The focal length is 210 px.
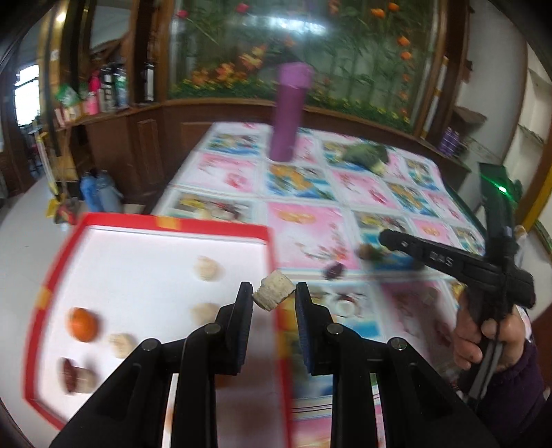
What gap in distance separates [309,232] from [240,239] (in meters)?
0.102

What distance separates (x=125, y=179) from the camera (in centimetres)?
123.2

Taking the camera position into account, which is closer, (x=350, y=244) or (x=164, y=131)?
(x=350, y=244)

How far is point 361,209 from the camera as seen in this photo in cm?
36.3

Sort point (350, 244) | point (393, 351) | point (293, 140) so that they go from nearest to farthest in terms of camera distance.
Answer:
1. point (393, 351)
2. point (350, 244)
3. point (293, 140)

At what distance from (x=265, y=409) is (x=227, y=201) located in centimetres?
28.5

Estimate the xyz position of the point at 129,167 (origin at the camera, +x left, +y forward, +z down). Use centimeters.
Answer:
(99.8, 117.9, -45.6)

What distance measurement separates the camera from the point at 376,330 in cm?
20.1

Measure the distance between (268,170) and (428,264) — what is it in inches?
13.78

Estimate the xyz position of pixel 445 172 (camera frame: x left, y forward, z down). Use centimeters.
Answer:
(-131.9, 118.7, -46.4)

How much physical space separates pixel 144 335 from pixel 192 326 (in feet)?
0.161

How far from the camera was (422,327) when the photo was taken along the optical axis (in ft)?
0.662

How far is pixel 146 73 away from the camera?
0.932 metres

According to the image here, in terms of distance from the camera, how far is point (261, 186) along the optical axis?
372 millimetres

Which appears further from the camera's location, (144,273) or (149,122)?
(149,122)

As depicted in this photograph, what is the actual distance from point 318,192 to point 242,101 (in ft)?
3.366

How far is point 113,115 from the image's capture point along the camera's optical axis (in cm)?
89.8

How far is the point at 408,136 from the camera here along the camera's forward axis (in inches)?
46.48

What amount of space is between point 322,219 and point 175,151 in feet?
4.404

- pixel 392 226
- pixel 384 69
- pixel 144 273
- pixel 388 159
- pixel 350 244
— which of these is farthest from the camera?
pixel 384 69

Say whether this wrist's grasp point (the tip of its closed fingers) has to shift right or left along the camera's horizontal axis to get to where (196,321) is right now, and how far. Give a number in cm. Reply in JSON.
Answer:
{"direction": "left", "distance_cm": 7.3}

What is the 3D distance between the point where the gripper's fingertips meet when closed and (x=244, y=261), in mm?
116

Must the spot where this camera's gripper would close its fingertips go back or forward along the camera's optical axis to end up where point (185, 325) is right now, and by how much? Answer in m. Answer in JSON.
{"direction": "forward", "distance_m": 0.042}

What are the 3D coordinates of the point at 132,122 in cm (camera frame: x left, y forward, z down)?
(88.7, 98.4, -69.7)

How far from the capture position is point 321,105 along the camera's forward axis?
45.42 inches

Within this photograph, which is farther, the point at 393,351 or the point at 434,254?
the point at 434,254

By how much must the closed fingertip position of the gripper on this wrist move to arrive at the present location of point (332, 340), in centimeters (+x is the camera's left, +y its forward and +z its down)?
(-2.3, -5.9, 0.6)
